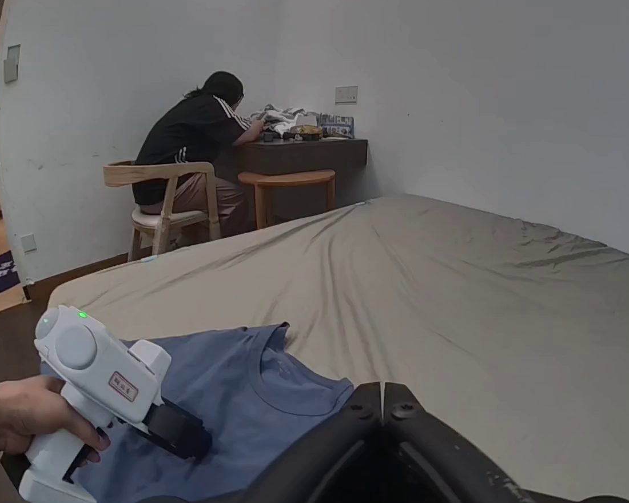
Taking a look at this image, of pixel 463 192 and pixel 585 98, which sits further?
pixel 463 192

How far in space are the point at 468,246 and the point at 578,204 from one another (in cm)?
51.4

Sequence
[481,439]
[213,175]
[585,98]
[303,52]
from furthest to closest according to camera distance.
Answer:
[303,52] > [213,175] > [585,98] > [481,439]

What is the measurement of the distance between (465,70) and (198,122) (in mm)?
1203

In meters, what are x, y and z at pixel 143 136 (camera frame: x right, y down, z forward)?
(-1.061, -0.668, 1.747)

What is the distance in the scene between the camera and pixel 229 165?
1551 mm

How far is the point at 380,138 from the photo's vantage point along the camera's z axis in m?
1.569

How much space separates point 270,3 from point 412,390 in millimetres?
2491

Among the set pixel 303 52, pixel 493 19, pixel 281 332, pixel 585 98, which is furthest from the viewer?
pixel 303 52

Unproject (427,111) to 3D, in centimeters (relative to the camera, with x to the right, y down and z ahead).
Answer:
(48.7, -64.0, 131.0)

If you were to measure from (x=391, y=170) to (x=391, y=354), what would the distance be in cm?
124.8

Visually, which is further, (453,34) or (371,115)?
(371,115)

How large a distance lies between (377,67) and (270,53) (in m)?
0.988

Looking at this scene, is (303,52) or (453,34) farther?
(303,52)

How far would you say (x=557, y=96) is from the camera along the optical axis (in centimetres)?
84.4

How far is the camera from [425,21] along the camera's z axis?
1.170 meters

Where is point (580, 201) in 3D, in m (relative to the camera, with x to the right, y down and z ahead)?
(0.944, -0.183, 0.881)

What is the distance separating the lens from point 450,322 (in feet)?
1.807

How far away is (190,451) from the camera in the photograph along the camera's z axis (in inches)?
11.96

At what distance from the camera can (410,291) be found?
2.183ft

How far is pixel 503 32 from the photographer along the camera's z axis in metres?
0.921

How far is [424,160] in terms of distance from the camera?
139.5 cm

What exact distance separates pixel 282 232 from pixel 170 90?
1.423 m
